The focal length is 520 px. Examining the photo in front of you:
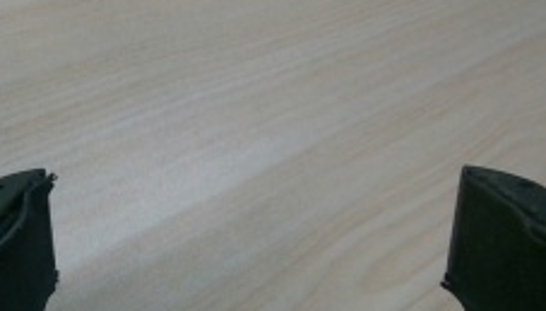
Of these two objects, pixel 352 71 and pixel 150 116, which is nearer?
pixel 150 116

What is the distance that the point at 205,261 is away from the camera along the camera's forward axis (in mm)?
137

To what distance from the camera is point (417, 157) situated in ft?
0.63

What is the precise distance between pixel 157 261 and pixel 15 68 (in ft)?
0.22

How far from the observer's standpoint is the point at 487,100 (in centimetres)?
22.7

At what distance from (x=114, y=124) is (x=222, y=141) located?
0.108 feet

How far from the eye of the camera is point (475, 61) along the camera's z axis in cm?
23.8

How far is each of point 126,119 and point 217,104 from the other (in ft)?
0.10

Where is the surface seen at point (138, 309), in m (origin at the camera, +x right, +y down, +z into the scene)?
(-0.033, 0.037, 0.123)

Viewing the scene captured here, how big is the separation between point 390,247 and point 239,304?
55 mm

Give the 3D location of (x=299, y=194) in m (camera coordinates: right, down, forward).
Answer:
(0.008, 0.012, 0.161)

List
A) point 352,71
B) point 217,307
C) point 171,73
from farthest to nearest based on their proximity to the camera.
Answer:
point 352,71
point 171,73
point 217,307

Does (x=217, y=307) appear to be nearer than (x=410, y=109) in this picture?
Yes

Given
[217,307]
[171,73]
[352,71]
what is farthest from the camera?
[352,71]

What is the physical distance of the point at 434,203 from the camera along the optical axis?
0.18 metres

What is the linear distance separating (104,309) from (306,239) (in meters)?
0.06

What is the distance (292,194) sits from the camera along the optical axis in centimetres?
16.0

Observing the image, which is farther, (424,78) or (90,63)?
(424,78)

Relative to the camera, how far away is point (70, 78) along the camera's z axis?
0.15 meters

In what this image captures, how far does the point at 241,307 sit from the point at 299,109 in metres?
0.07

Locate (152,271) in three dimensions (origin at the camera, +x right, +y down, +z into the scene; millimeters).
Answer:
(-31, 29, 129)

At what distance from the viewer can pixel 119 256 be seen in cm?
12.7

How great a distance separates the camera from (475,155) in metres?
0.20
